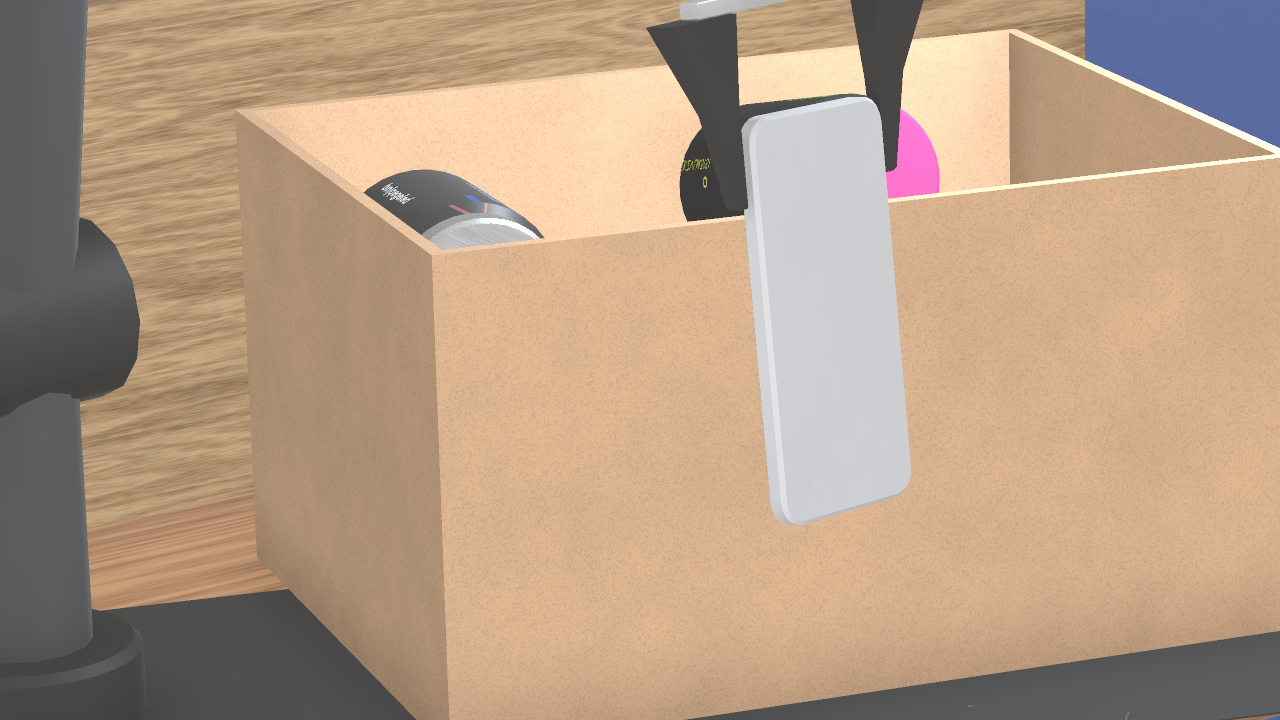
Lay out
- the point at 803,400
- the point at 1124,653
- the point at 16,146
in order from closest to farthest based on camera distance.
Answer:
the point at 803,400 < the point at 16,146 < the point at 1124,653

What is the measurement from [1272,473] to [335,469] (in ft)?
1.379

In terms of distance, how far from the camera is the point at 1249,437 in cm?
224.0

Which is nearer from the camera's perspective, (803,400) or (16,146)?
(803,400)

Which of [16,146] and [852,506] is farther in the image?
[16,146]

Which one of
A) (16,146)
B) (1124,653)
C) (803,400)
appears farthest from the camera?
(1124,653)

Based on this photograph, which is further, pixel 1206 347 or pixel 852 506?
pixel 1206 347

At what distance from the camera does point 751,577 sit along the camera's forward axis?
217.1 centimetres

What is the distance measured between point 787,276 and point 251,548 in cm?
74.2

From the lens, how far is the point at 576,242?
210.3 cm

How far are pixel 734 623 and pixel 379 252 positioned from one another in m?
0.222

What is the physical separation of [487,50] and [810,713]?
0.689 m

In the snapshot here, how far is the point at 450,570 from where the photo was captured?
2121mm

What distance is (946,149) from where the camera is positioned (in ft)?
8.137

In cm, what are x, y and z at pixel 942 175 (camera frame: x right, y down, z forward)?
(15.0, -9.1, 248.3)

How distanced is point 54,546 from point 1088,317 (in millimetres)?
460

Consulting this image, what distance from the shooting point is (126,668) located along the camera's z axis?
2.173 m

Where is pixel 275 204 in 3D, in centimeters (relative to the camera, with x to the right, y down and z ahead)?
(-16.7, -7.1, 230.6)

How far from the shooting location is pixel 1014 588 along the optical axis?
2.217 m

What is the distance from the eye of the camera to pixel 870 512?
2.183 metres

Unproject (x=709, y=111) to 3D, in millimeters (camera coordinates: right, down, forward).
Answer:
(24, -84, 1706)

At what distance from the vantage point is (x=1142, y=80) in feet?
24.118

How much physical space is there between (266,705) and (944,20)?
89.2 cm
